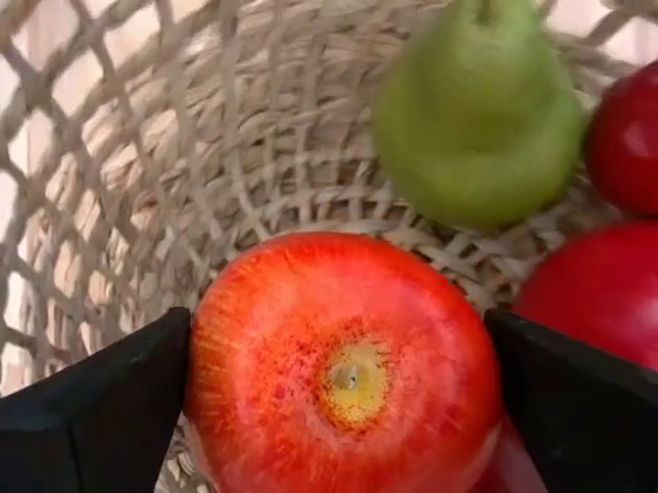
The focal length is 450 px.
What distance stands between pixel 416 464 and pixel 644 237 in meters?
0.110

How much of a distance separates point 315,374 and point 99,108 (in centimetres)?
15.5

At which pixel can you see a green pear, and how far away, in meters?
(479, 117), 0.153 meters

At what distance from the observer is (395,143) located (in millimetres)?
175

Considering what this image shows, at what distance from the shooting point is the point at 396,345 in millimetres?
89

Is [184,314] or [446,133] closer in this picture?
[184,314]

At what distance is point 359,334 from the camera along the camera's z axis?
0.291 ft

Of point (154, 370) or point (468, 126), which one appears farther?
point (468, 126)

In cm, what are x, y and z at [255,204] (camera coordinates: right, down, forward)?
(-3.7, -2.1, 22.4)

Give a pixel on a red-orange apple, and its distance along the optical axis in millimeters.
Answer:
(344, 369), 87 millimeters

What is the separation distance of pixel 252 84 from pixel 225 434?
17.7cm

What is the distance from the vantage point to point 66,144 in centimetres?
17.1

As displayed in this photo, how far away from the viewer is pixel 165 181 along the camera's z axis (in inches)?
8.52

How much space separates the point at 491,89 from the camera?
14.8 cm

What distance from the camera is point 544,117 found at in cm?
15.7

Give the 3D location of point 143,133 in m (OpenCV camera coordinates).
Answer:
(-0.086, -0.052, 0.201)

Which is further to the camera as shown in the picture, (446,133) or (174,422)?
(446,133)

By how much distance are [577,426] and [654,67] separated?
0.136 m

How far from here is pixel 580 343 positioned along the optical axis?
0.088 meters
